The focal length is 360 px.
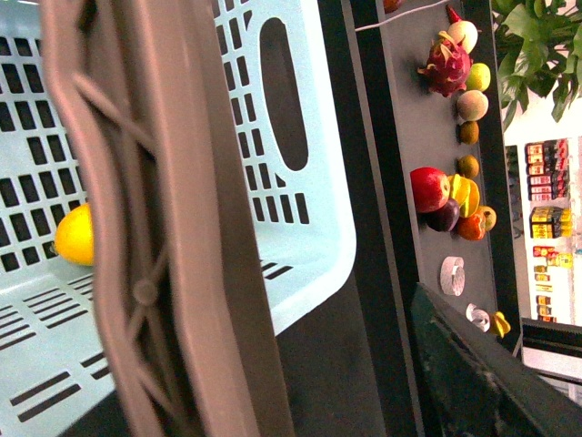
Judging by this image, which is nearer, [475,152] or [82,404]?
[82,404]

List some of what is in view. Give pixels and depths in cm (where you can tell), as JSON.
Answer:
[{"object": "basket", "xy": [300, 247], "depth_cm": 30.3}, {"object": "handle", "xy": [155, 228]}, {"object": "yellow mango", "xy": [75, 235], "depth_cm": 27.5}]

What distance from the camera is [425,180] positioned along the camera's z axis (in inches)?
29.90

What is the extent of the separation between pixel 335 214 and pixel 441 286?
2.566 feet

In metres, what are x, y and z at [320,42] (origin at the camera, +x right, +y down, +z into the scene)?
(0.022, -0.130, 0.260)

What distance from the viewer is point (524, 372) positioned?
6.8cm

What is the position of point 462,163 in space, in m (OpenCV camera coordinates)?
(0.497, -0.173, 1.043)

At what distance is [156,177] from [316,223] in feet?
0.743

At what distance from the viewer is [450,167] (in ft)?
3.337

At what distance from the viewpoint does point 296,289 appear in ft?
0.802

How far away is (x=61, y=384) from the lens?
0.178 meters

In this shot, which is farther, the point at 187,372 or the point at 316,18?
the point at 316,18

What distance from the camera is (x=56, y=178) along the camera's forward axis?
295mm

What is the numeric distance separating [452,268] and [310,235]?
0.785 metres

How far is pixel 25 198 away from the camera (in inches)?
11.02

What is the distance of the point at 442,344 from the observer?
0.082 metres

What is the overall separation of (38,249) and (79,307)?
2.76 inches
